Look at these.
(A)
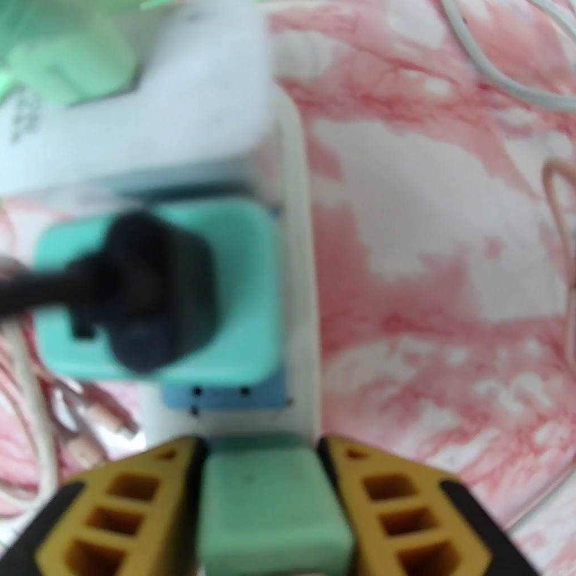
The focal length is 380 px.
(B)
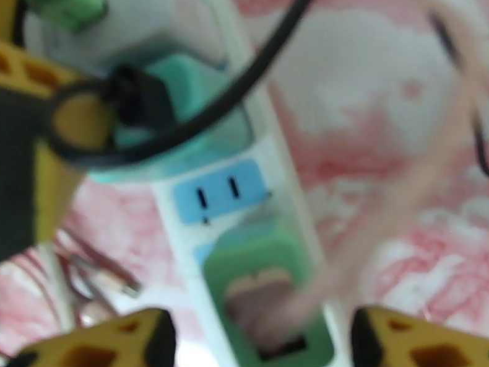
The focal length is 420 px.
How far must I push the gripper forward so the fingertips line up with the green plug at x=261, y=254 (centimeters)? 1.3 cm from the fingertips.
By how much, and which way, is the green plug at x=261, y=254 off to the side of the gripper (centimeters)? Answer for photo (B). About 0.3 cm left.
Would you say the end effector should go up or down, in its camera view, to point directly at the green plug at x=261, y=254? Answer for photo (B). Needs to go up.
